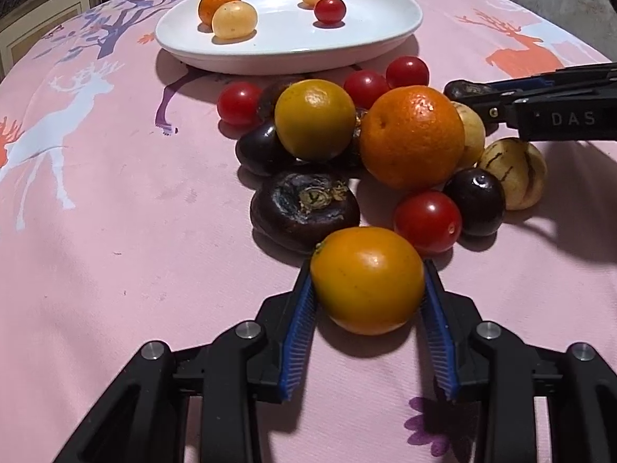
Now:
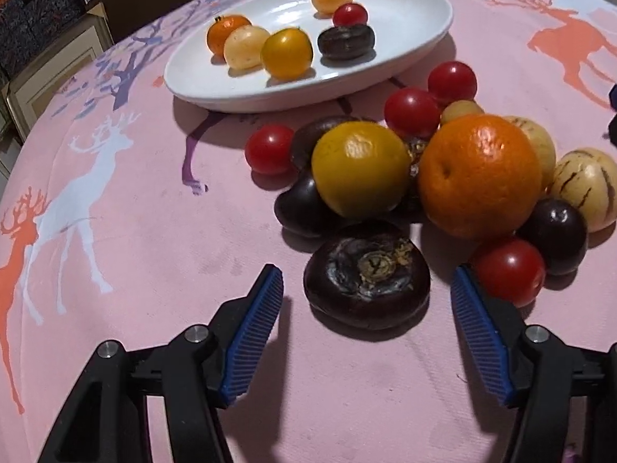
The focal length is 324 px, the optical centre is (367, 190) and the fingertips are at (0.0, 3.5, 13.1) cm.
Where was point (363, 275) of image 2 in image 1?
[302, 203]
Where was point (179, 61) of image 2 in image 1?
[169, 20]
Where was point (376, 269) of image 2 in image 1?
[314, 201]
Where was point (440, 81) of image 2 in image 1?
[397, 71]
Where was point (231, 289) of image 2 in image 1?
[184, 214]
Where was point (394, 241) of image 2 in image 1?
[332, 181]
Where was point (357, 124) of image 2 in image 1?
[317, 80]
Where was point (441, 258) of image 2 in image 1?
[372, 208]
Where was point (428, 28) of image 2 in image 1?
[397, 27]
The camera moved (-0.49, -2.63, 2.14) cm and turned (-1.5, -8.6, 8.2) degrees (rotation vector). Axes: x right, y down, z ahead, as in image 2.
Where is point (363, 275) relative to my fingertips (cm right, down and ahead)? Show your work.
Same point in image 1: (302, 203)
Lens distortion: small
With the camera's turn undone = (302, 203) rotated by (1.5, 8.6, -8.2) degrees = (353, 200)
Parallax in y = 200 - 275 = -75 px
Pixels from centre = 200 - 190 = 10 px
Depth = (focal length · move down - pixels from centre · move ahead) / parallax = (324 · (-2.63) - 10 · 2.14) / (-75) = (-852.12 - 21.4) / (-75) = -873.52 / (-75) = 11.6 cm
Right of the camera = (x - centre x) · depth / focal length = (363 - 367) · 11.6 / 324 = -0.1 cm
Down from the camera = (y - centre y) · depth / focal length = (275 - 190) · 11.6 / 324 = 3.0 cm
From the fingertips = (right, down, depth) - fingertips = (-0.1, 3.0, 11.6) - (0.0, 3.5, 13.1) = (-0.1, -0.5, -1.5) cm
Between the fingers? yes
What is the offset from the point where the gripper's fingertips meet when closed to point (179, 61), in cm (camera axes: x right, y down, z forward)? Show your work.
Same point in image 1: (169, 20)
Lens distortion: too large to triangulate
Depth ≈ 24.5 cm
Right of the camera ≈ -17.3 cm
Down from the camera ≈ -11.9 cm
From the fingertips = (right, down, depth) - fingertips = (-17.3, -11.9, 24.5) - (0.0, 3.5, 13.1) = (-17.3, -15.4, 11.4) cm
Between the fingers? no
